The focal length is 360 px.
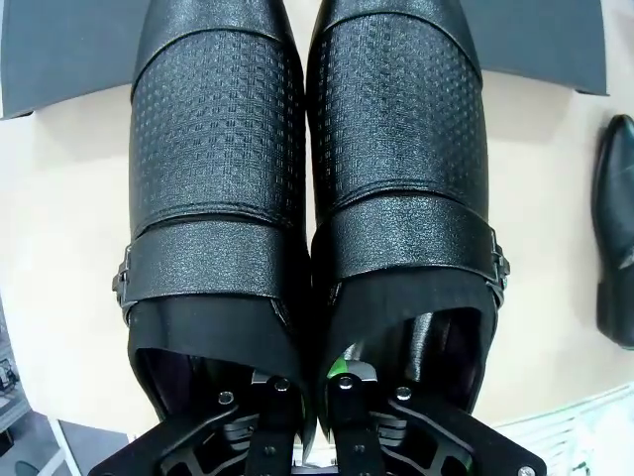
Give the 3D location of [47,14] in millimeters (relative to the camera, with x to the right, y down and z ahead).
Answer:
(-253, -215, 215)

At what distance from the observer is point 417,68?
11.3 cm

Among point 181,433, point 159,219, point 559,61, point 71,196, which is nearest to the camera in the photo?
point 181,433

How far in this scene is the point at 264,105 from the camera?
116 millimetres

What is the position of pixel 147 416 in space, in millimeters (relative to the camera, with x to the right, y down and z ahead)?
(-190, 193, 341)

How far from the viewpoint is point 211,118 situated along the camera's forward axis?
0.364ft

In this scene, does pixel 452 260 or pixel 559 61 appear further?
pixel 559 61

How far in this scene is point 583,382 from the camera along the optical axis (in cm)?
35.3

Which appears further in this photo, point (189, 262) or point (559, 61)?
point (559, 61)

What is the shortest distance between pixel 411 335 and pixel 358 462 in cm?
5.3

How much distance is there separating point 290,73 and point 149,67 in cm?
5.6

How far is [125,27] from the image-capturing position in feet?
0.75

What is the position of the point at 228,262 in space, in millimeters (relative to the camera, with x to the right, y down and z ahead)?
(-25, 5, 99)

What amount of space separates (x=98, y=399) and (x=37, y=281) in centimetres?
15.4

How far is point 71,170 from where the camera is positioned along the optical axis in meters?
0.31

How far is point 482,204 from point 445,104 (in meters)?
0.04

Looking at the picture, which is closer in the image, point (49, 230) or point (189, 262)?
point (189, 262)

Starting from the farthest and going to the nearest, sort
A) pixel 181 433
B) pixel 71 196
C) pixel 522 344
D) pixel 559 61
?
pixel 522 344, pixel 71 196, pixel 559 61, pixel 181 433

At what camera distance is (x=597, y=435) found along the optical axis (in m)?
0.47

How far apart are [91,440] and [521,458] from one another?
1915 millimetres

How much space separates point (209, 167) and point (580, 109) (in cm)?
42.2

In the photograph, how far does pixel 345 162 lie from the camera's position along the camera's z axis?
0.12 metres

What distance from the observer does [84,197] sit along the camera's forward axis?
0.32m
